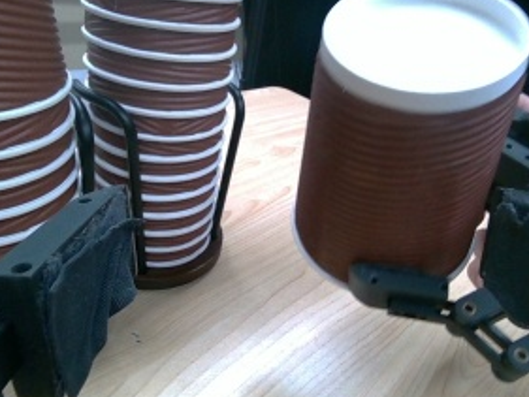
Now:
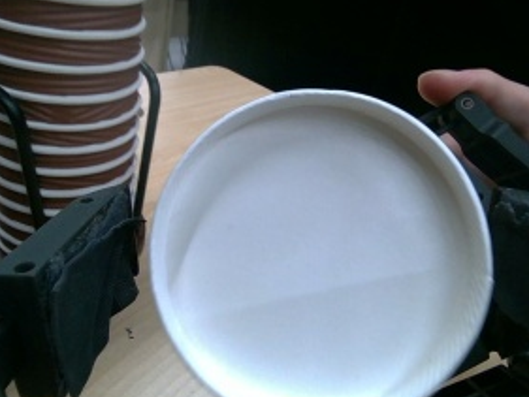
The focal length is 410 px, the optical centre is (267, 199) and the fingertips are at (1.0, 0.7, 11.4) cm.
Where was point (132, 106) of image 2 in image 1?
[221, 121]
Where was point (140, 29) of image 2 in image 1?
[232, 52]
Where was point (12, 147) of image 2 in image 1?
[123, 157]
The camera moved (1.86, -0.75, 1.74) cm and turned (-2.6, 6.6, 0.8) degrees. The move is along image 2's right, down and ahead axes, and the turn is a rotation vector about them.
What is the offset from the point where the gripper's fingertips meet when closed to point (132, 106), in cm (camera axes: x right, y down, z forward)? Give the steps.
Same point in image 1: (221, 121)
Lens distortion: small
Corrected for the turn = (221, 121) rotated by (2.6, -6.6, -0.8) degrees = (170, 101)
Shift in x = 170 - 132 = 38 px
Pixels from centre = 170 - 267 = -97 px
Depth = (focal length * move right - pixels from centre * move ahead) / shift = (410 * 1.86 - (-97) * 1.74) / 38 = (762.6 - (-168.78)) / 38 = 931.38 / 38 = 24.5 cm
Right of the camera = (x - centre x) * depth / focal length = (132 - 267) * 24.5 / 410 = -8.1 cm
Down from the camera = (y - centre y) * depth / focal length = (106 - 199) * 24.5 / 410 = -5.6 cm
Offset = (right, down, depth) - fingertips = (-8.1, -5.6, 24.5) - (1.0, 0.7, 11.4) = (-9.1, -6.3, 13.1) cm
Between the fingers? no
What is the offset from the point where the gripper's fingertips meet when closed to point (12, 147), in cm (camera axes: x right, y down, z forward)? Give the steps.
Same point in image 1: (123, 157)
Lens distortion: small
Corrected for the turn = (123, 157) rotated by (2.6, -6.6, -0.8) degrees = (66, 138)
Shift in x = 66 - 12 = 54 px
Pixels from centre = 66 - 267 = -201 px
Depth = (focal length * move right - pixels from centre * move ahead) / shift = (410 * 1.86 - (-201) * 1.74) / 54 = (762.6 - (-349.74)) / 54 = 1112.34 / 54 = 20.6 cm
Right of the camera: about -13.0 cm
Down from the camera: about -2.6 cm
Offset = (right, down, depth) - fingertips = (-13.0, -2.6, 20.6) - (1.0, 0.7, 11.4) = (-14.0, -3.3, 9.2) cm
Between the fingers? no
